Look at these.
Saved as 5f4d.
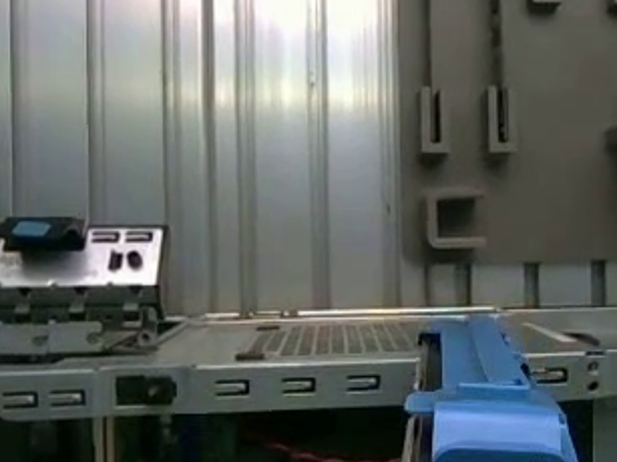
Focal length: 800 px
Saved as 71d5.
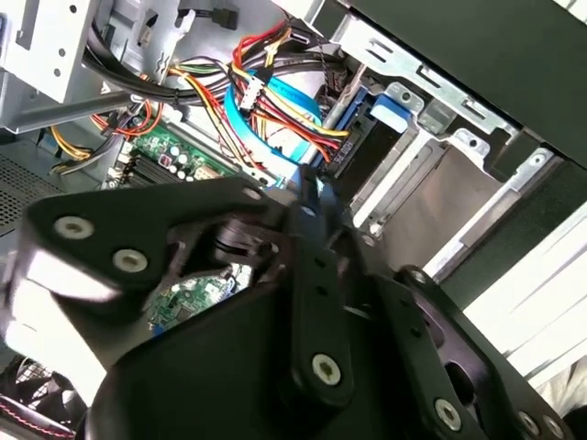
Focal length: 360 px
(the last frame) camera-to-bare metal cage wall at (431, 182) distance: 29.3 cm.
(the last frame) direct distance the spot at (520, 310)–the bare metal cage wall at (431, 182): 18.4 cm.
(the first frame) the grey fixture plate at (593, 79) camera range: 43.3 cm.
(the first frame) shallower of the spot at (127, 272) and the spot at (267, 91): The spot at (127, 272).
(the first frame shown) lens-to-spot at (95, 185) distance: 45.1 cm.
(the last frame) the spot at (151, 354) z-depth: 6.2 cm.
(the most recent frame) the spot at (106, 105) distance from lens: 26.8 cm.
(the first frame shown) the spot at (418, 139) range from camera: 42.2 cm.
